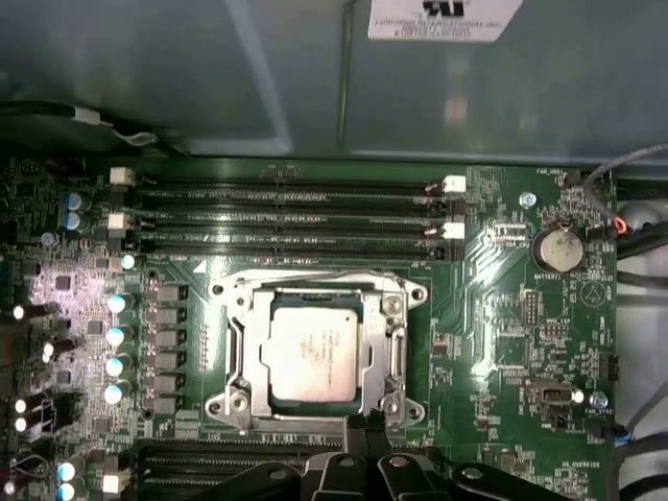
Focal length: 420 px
Camera-to-bright silver cpu cover at (388, 346) range (cm)? Round it.
19 centimeters.
For the log: distance between pixel (273, 139) and the green motherboard at (502, 313) (cm)? Round it.
13 centimeters.
Which is nearer in depth, pixel (582, 46) or pixel (273, 139)?
Pixel (582, 46).
Please report the distance between the lens and the green motherboard at (502, 313). In cm, please. Round it.
20 centimeters.
How far off is pixel (490, 20) from whoever took this picture (cm)? Round it.
9 centimeters.
how far the bright silver cpu cover at (388, 346) from pixel (490, 20)
In cm, please. Round it.
14 centimeters.
